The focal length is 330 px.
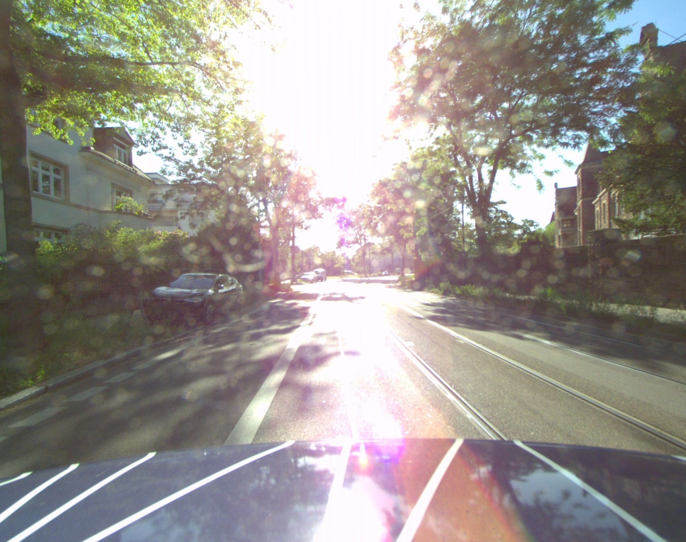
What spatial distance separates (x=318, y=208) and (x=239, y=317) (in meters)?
27.4

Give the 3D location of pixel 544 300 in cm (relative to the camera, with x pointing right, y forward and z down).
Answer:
(679, 1090, 98)

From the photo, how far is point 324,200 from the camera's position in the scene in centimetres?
3861

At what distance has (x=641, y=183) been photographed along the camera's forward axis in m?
14.3

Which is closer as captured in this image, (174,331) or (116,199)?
(174,331)

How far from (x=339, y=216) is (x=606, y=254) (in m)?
65.8

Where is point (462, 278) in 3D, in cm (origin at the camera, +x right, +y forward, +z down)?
(980, 2657, 63)

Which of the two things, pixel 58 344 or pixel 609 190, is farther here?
pixel 609 190

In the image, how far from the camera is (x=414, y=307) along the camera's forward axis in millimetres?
14773

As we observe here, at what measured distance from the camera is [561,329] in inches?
351

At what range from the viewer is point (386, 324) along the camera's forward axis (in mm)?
10108

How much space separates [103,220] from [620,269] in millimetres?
24829

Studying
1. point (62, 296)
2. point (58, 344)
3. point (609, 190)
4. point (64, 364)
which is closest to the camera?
point (64, 364)

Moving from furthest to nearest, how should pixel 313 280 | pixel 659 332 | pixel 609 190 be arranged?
pixel 313 280 > pixel 609 190 > pixel 659 332

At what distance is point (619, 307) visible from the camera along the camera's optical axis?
820cm

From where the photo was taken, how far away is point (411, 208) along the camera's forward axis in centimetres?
2729

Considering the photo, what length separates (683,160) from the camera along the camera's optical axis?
14098mm

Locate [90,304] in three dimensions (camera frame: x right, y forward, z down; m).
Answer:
(-8.49, 11.20, 1.12)

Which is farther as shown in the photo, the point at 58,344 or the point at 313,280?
the point at 313,280

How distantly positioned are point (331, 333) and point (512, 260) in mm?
14601

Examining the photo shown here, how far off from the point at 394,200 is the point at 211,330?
23.8m

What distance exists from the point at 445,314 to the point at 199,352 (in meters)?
8.62

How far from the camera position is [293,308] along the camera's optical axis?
50.4 ft
